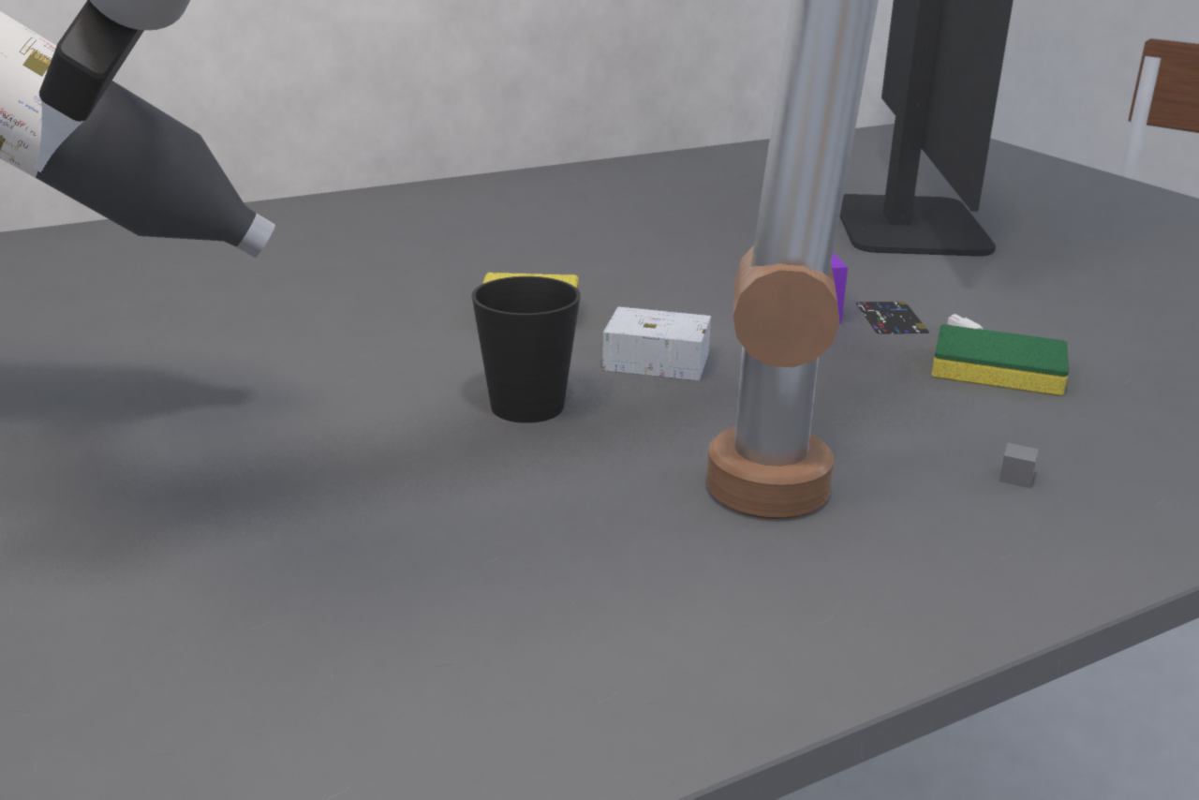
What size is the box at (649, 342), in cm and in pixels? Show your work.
Actual size: about 9.5 cm
Edges: (604, 338), (708, 348)
Size in the image = sqrt((708 - 604)^2 + (348 - 338)^2) = 104 px
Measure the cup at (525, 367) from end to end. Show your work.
Actual size: about 12.7 cm
Edges: (525, 276), (525, 422)
Size in the image = 422 - 276 = 146 px
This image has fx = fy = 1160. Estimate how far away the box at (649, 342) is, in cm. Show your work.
Depth = focal length * actual size / size in the image = 1160 * 9.5 / 104 = 106.0 cm
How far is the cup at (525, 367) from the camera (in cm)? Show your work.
Depth = focal length * actual size / size in the image = 1160 * 12.7 / 146 = 100.9 cm
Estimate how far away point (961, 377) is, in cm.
105.1
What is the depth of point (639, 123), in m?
1.759
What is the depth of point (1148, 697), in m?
1.776
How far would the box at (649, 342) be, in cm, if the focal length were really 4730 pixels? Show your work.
Depth = focal length * actual size / size in the image = 4730 * 9.5 / 104 = 432.1 cm
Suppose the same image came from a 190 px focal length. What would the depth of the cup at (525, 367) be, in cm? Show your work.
Depth = focal length * actual size / size in the image = 190 * 12.7 / 146 = 16.5 cm
